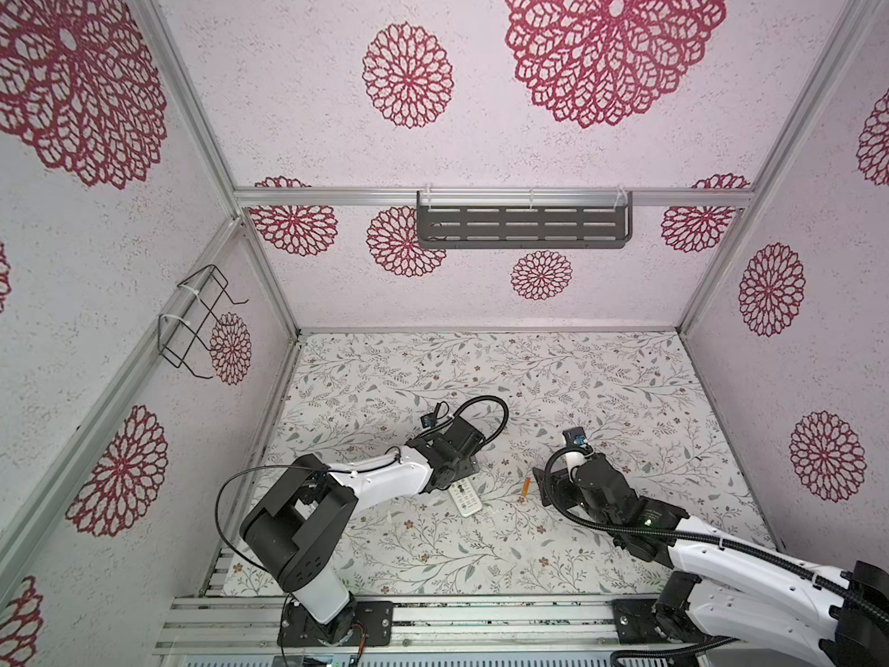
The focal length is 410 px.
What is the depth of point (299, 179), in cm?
93.0
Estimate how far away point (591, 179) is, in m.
0.94
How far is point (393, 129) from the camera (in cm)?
85.0
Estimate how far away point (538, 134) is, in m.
0.86
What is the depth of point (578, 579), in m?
0.81
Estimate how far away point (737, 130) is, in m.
0.86
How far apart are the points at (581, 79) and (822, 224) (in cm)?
54.2
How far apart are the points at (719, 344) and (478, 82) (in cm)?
90.2
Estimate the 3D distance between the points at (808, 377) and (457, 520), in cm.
77.5
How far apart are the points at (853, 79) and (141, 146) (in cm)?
124.6
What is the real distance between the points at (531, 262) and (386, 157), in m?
0.44
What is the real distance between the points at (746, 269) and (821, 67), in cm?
40.0
